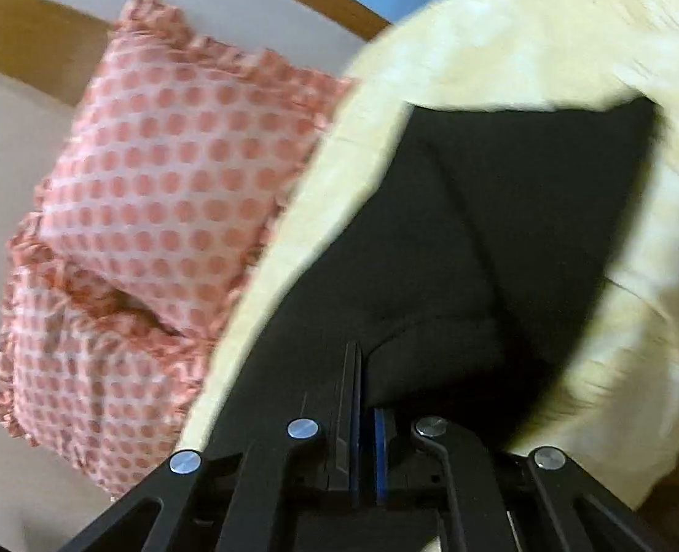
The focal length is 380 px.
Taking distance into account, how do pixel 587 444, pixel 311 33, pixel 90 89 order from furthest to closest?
1. pixel 311 33
2. pixel 90 89
3. pixel 587 444

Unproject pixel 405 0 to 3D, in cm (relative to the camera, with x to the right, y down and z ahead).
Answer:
(18.5, -82.4, 91.0)

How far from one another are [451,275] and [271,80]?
461 mm

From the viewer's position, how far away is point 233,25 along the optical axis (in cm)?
54.3

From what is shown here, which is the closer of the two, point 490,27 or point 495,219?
point 495,219

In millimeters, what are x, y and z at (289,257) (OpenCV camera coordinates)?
(-49, -17, 365)

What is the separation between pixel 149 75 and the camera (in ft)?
1.370

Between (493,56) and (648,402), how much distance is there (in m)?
0.199

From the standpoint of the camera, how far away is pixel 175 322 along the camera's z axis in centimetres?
54.0

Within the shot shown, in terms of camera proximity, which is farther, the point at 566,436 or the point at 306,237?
the point at 306,237

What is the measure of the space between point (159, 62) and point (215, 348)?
1.347ft

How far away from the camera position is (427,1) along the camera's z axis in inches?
36.37

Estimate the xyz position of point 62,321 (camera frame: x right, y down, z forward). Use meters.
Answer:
(-0.488, 0.085, 0.534)

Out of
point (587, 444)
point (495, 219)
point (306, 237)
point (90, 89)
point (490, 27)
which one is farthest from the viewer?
point (90, 89)

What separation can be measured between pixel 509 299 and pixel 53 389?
76.9 cm

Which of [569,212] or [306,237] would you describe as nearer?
[569,212]

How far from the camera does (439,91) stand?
0.746 feet

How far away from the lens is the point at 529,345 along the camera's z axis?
0.104m

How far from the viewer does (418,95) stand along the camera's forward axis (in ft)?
0.831

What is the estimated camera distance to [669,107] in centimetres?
7.8

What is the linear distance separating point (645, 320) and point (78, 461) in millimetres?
895

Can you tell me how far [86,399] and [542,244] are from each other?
723mm

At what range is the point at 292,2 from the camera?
0.559 m
